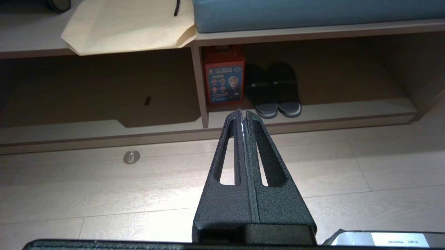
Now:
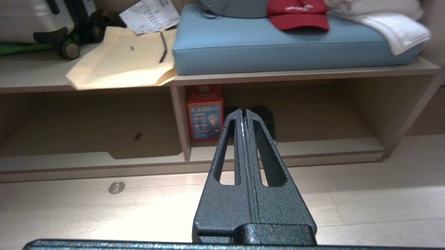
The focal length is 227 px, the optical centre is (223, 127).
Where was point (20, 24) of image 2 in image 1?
out of view
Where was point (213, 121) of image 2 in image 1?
[233, 84]
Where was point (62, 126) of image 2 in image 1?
[61, 90]
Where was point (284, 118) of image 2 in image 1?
[307, 77]
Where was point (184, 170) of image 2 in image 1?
[202, 137]
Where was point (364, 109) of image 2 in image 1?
[397, 66]
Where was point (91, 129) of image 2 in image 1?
[95, 94]
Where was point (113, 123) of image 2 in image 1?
[118, 85]
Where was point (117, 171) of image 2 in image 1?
[130, 140]
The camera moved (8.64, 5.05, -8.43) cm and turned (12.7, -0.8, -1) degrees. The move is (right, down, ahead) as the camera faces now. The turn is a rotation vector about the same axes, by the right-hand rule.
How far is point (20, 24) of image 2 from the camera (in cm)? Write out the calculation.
In image 1: out of view, so can't triangulate
Depth by eye ≈ 66.6 cm
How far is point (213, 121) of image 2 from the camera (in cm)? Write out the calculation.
In image 1: (233, 84)
Lens distortion: small
With the camera's turn undone = (233, 84) rotated by (-12.7, 0.8, 1) degrees = (236, 135)
Shift in x = 236 − 213 = 23 px
Pixels from centre = 236 − 223 = 13 px
Depth = (focal length × move right − pixels from centre × move ahead) ÷ shift = (227 × 8.64 − 13 × (-8.43)) ÷ 23 = (1961.28 − (-109.59)) ÷ 23 = 2070.87 ÷ 23 = 90.0 cm
